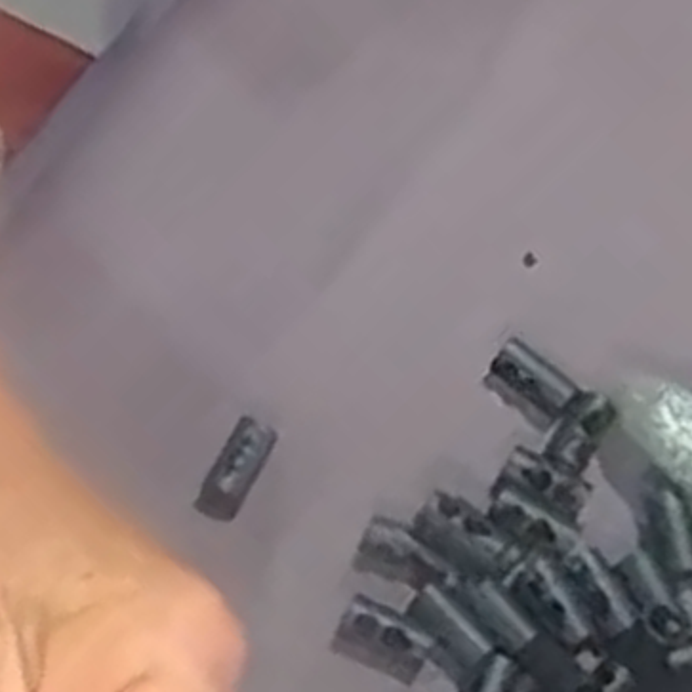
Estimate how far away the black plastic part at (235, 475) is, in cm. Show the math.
Opposite edges: (262, 422), (206, 517)
Actual size: about 2.3 cm
Size in pixels = sqrt((262 - 206)^2 + (517 - 422)^2) = 110 px
Focal length: about 1420 px
Distance from the camera = focal length * actual size / size in pixels = 1420 * 2.3 / 110 = 29.7 cm
